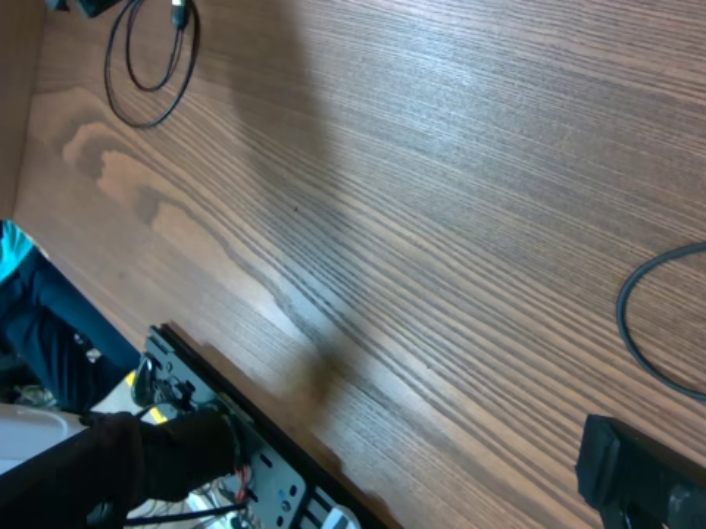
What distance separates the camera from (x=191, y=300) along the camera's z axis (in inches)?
19.55

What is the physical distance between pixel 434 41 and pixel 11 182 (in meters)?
0.676

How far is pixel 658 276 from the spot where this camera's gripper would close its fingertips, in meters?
0.239

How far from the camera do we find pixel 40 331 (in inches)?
48.06

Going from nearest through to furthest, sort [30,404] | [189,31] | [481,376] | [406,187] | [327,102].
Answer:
1. [481,376]
2. [406,187]
3. [327,102]
4. [189,31]
5. [30,404]

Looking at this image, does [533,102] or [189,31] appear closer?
[533,102]

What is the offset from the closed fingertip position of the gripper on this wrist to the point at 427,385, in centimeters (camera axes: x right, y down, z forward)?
(5.2, 5.4, 25.2)

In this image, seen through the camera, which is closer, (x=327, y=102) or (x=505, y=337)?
(x=505, y=337)

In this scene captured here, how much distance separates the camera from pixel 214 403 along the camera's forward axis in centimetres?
43.8

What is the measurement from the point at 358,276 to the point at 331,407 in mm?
114

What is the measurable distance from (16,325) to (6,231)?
249 mm

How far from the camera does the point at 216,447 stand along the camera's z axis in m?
0.391

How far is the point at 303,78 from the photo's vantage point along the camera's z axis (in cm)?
40.0

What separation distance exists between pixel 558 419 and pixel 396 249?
15.8cm

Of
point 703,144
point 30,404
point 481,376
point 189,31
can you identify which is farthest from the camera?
point 30,404

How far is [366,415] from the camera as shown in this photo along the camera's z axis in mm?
379

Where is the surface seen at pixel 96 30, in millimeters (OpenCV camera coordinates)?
(-308, -282, 577)

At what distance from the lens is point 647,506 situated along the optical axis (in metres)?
0.074

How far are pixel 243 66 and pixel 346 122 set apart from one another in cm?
13.4

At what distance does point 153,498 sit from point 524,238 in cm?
30.3

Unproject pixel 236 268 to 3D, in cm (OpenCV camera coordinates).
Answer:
(-11.0, 0.3, 45.6)

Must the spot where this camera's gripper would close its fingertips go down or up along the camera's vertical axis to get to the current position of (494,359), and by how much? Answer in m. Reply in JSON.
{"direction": "down", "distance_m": 0.029}

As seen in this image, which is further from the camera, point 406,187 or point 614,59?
point 406,187

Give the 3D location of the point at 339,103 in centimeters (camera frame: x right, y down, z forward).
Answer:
(-1.1, -12.8, 38.0)

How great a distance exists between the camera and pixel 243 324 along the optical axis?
45.5 cm

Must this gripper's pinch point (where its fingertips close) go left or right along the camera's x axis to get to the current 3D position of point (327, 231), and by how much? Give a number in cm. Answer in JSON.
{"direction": "left", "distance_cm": 2.4}

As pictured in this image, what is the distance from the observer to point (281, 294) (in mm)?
424
